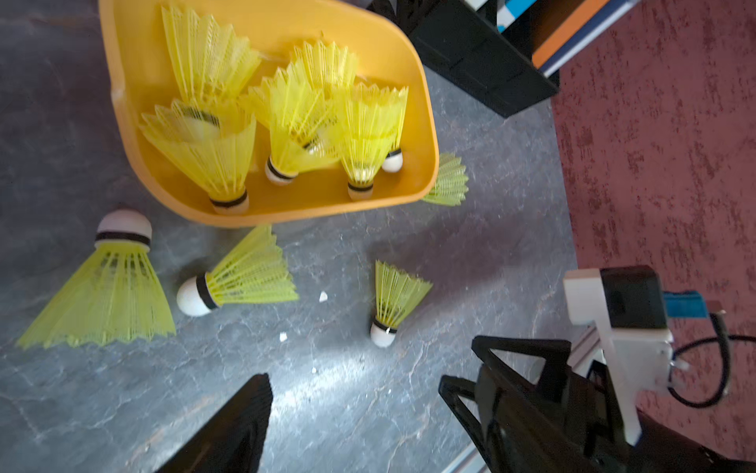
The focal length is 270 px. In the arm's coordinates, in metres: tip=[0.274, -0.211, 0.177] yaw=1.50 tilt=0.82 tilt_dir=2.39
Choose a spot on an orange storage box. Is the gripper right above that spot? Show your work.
Orange storage box: at (279, 23)
Spot straight below the gripper: (268, 320)
Gap right in the image ≈ -0.011 m, after correcting for the viewing angle (in raw pixels, the point is right of the landing spot)
Gap up in the image ≈ 0.230 m
Image right, in the arm's axes = (cos(yaw), sin(yaw)) = (cos(1.50), sin(1.50)) = (0.071, 0.997)
Image up, in the arm's axes = (-sin(yaw), cos(yaw)) = (-0.997, 0.071)
Move = gap right × image right + gap up × image up = -0.011 × (0.071, 0.997) + 0.230 × (-0.997, 0.071) = (-0.230, 0.005) m
New position = tip + move = (0.274, -0.211) + (-0.230, 0.005) = (0.044, -0.206) m
Length of the move = √((-0.230)² + 0.005²) = 0.230 m
Lined up (within 0.02 m)? 0.230 ≥ 0.02, so no
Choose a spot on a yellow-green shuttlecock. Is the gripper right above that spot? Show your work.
Yellow-green shuttlecock: at (403, 289)
Spot straight below the gripper: (268, 320)
Gap right in the image ≈ 0.115 m
Gap up in the image ≈ 0.023 m
Image right, in the arm's axes = (cos(yaw), sin(yaw)) = (cos(1.50), sin(1.50)) = (0.071, 0.997)
Image up, in the arm's axes = (-sin(yaw), cos(yaw)) = (-0.997, 0.071)
Move = gap right × image right + gap up × image up = 0.115 × (0.071, 0.997) + 0.023 × (-0.997, 0.071) = (-0.015, 0.116) m
New position = tip + move = (0.274, -0.211) + (-0.015, 0.116) = (0.259, -0.095) m
Length of the move = √((-0.015)² + 0.116²) = 0.117 m
Lined up (within 0.02 m)? 0.117 ≥ 0.02, so no
